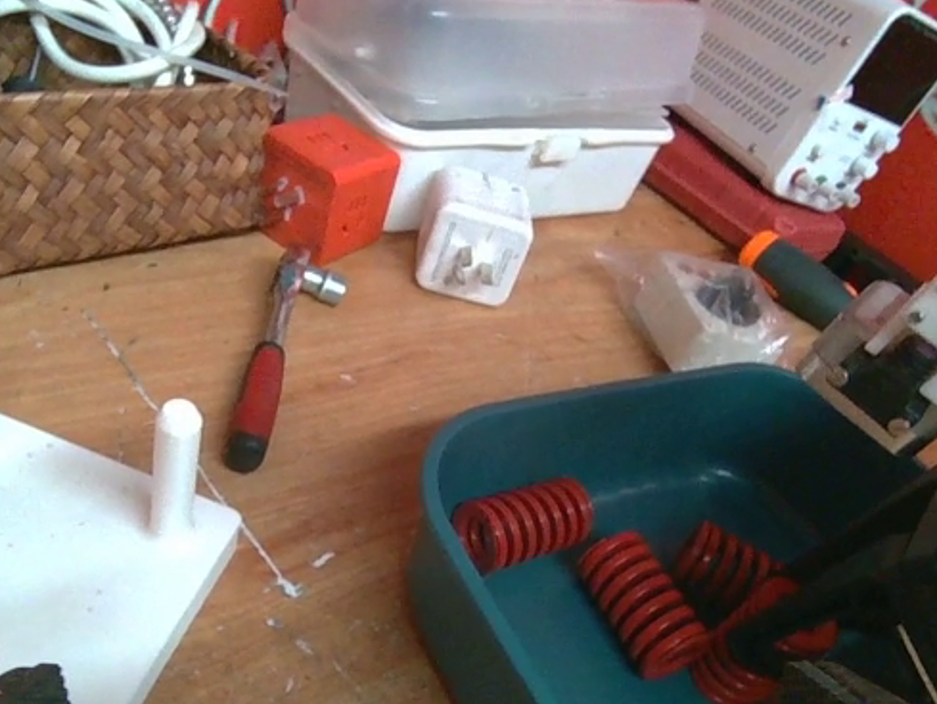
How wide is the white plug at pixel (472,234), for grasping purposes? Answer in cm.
6.2 centimeters.

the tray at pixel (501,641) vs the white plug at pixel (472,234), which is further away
The white plug.

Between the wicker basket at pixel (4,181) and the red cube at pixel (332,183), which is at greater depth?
The red cube.

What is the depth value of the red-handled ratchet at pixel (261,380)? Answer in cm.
32.3 centimeters.

